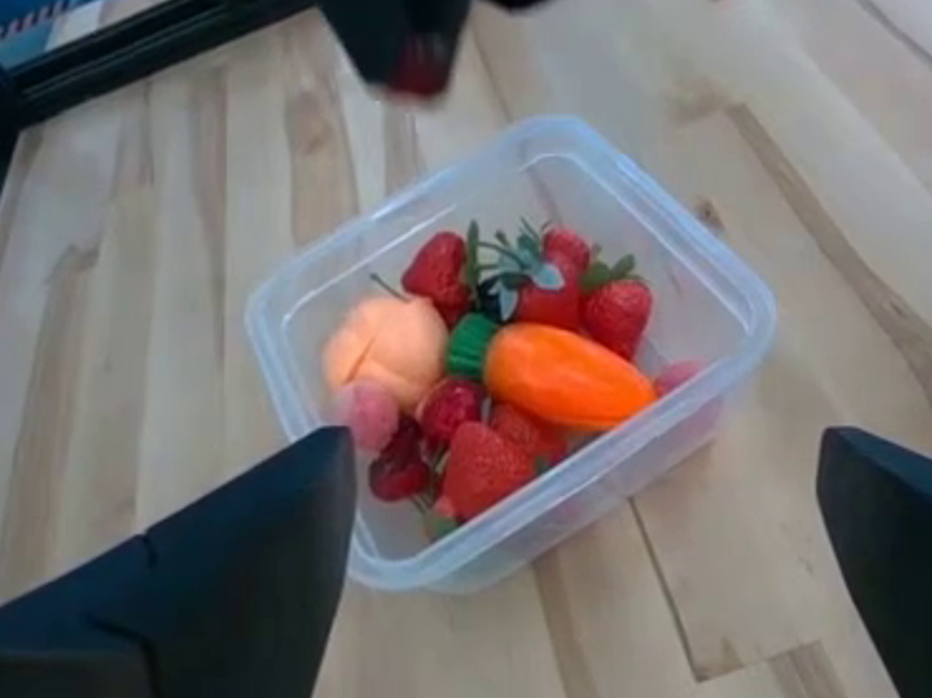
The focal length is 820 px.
Prompt: Is the orange carrot at x=545, y=366 less than 10 cm from the gripper's fingertips? Answer in JSON.
Response: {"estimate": false}

